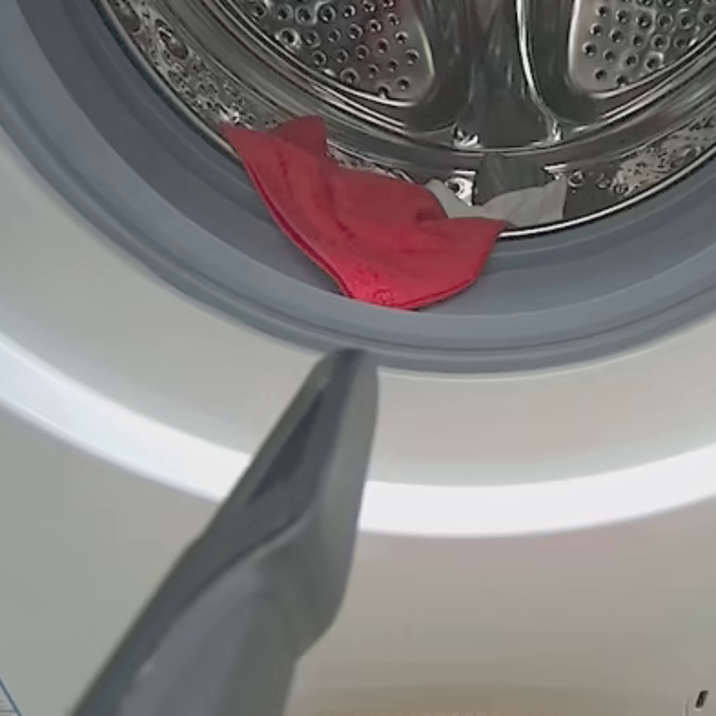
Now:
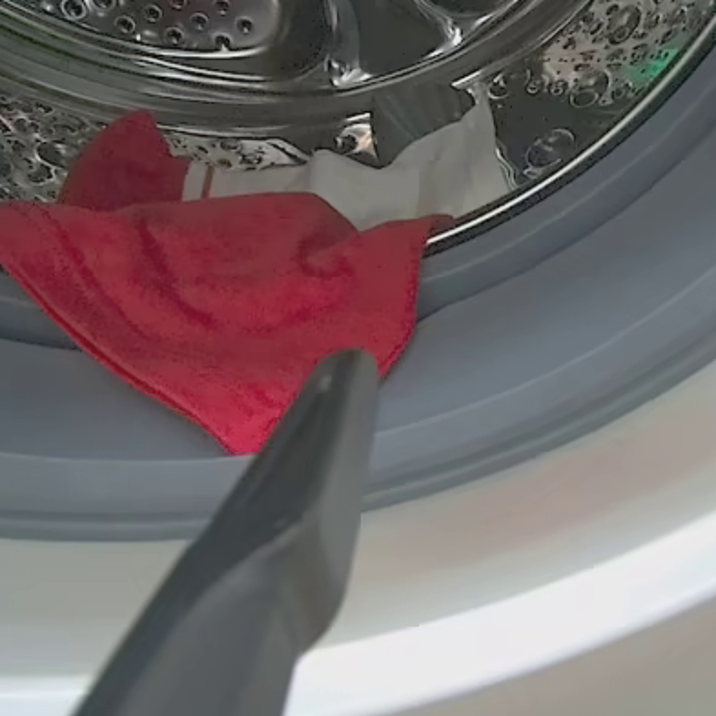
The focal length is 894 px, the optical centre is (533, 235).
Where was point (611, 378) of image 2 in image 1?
[595, 325]
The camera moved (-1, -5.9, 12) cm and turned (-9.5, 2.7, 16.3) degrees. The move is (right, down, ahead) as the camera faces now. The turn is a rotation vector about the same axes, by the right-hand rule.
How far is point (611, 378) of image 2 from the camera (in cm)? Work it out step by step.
In image 1: (595, 325)
Lens distortion: small
Corrected for the turn = (595, 325) rotated by (9.5, -2.7, -16.3) degrees = (555, 163)
Disparity in y = 163 - 378 = -215 px
Pixels from centre = 163 - 235 = -72 px
Depth = (focal length × move down - pixels from centre × move ahead) / disparity = (894 × (-5.9) - (-72) × 12) / (-215) = (-5274.6 - (-864)) / (-215) = -4410.6 / (-215) = 20.5 cm
